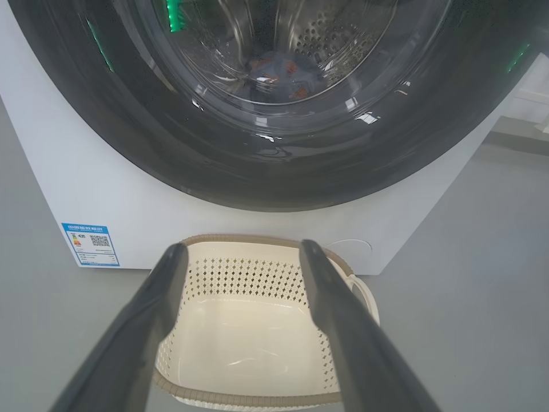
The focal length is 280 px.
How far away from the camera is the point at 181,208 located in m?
0.40

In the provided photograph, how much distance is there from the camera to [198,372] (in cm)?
41.1

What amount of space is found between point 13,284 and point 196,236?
13.40 inches

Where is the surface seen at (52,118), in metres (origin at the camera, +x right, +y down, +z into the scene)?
(-0.248, -0.098, 0.287)

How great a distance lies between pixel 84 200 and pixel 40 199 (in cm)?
32.1

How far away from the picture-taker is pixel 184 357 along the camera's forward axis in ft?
1.38

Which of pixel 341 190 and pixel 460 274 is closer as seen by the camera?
pixel 341 190

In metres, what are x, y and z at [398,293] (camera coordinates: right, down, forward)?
(0.251, 0.178, 0.591)

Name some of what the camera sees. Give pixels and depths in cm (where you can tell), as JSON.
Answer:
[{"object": "blue sticker", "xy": [90, 244], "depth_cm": 43.3}, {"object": "clothes", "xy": [281, 71]}, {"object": "washing machine", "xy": [58, 171], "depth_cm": 33.5}]

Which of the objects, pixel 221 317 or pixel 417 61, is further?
pixel 221 317

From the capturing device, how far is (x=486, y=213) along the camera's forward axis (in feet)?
2.93

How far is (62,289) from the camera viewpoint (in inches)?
17.75

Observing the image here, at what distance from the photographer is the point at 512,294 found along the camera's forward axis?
653 millimetres

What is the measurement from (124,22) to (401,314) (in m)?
0.62

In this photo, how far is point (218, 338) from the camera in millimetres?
455

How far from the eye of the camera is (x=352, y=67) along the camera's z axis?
0.33m

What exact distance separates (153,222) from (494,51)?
0.46 m
